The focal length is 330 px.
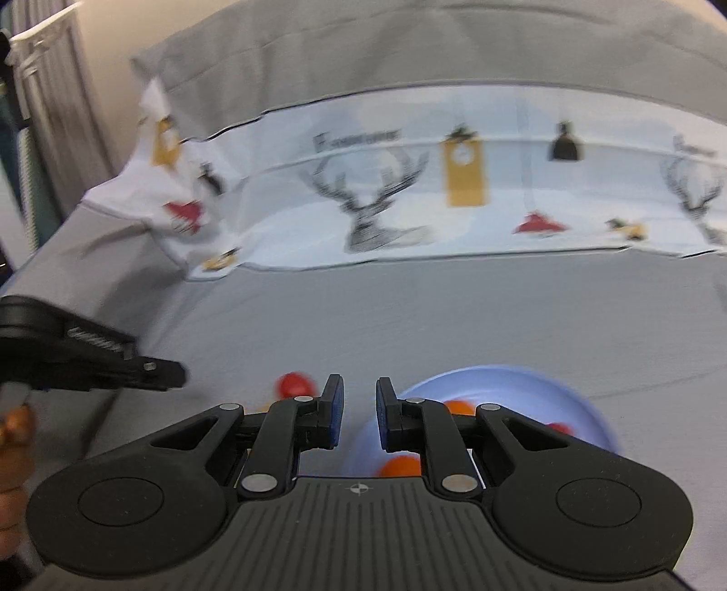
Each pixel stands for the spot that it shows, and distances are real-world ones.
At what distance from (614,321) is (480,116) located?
0.345m

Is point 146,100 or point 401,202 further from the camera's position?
point 401,202

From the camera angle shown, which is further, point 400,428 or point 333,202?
point 333,202

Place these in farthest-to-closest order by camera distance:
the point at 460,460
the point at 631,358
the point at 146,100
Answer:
the point at 146,100
the point at 631,358
the point at 460,460

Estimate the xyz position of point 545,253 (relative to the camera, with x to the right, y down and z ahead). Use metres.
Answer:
(0.236, -0.064, 0.385)

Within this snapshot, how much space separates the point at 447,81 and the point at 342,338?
398 millimetres

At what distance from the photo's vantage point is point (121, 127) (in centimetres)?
70.5

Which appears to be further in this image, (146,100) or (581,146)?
(581,146)

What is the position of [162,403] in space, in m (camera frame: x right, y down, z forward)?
(-0.208, 0.106, 0.307)

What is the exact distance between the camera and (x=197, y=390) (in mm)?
317

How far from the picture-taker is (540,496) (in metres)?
0.048

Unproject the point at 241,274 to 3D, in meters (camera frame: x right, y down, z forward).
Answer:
(-0.161, -0.040, 0.447)

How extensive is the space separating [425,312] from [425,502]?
0.306 metres

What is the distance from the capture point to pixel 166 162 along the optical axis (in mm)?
426

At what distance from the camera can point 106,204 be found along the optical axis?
1.178 ft

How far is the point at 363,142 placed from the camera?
483mm

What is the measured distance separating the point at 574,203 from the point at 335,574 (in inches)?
22.38

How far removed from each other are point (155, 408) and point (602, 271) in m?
0.538

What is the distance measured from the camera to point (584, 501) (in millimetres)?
44

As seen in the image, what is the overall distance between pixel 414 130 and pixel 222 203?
0.337 m

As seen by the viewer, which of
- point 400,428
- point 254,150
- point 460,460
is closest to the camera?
point 460,460

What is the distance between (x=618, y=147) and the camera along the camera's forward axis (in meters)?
0.390

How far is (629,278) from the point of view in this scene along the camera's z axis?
0.321 m
